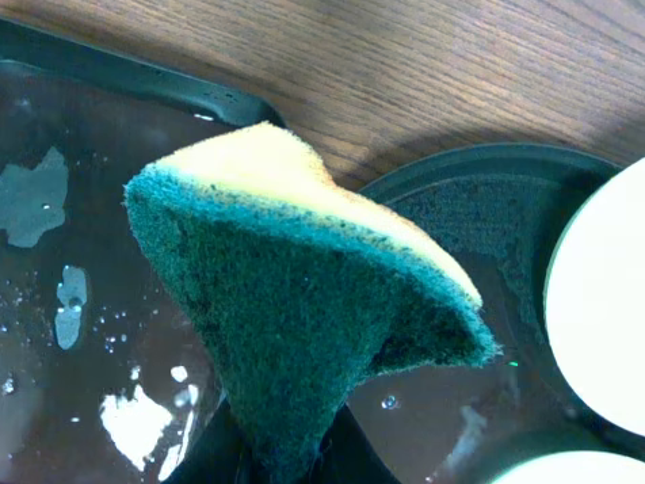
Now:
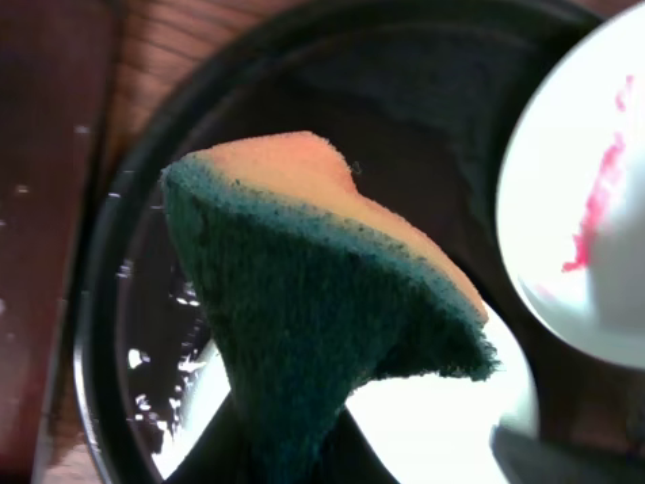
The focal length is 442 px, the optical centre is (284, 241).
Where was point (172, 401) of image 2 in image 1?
hidden
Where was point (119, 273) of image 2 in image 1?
hidden
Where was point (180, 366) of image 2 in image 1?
hidden
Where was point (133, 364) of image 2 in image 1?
hidden
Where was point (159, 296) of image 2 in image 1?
hidden
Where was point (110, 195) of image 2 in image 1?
hidden
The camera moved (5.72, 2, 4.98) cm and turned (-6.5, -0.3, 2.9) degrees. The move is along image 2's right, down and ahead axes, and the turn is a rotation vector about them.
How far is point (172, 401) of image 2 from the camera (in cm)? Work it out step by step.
In image 1: hidden, so can't triangulate
Depth ≈ 22.9 cm
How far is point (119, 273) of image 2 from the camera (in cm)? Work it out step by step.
In image 1: hidden, so can't triangulate
Depth ≈ 21.2 cm
